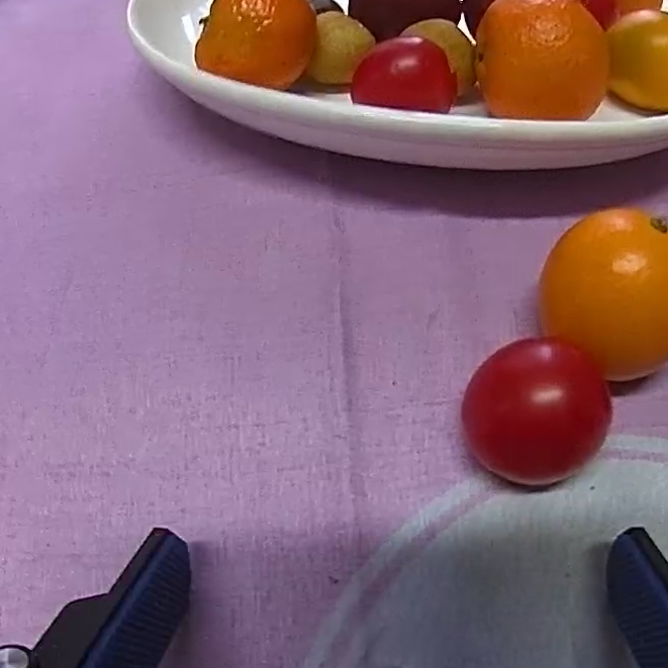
Input: Assuming grippers parked at each side edge of the image and the closer one picks things up, will the left gripper pick up the red tomato located at (x=538, y=406)?
Options: yes | no
Output: no
Input: Which direction, right or left, would a camera pan that heads away from the red tomato located at (x=538, y=406)?
Options: right | left
Output: left
